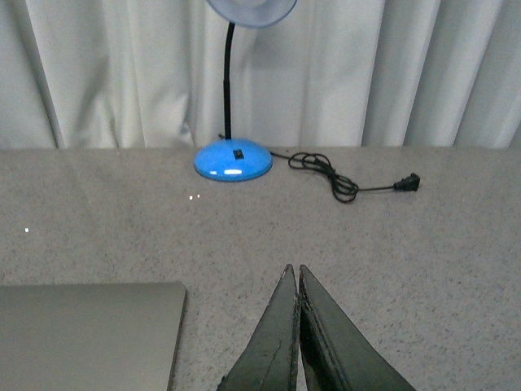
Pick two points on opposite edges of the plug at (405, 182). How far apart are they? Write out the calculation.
True size ≈ 3.5 cm
Endpoints: (397, 182), (419, 182)
Size in the image = 419 − 397 = 22 px
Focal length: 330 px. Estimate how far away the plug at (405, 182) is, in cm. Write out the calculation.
Distance = focal length × true size / size in the image = 330 × 3.5 / 22 = 52.5 cm
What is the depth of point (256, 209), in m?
0.480
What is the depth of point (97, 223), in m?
0.449
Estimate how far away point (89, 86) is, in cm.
60.4
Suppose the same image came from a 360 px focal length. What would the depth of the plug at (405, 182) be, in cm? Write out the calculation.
Distance = focal length × true size / size in the image = 360 × 3.5 / 22 = 57.3 cm
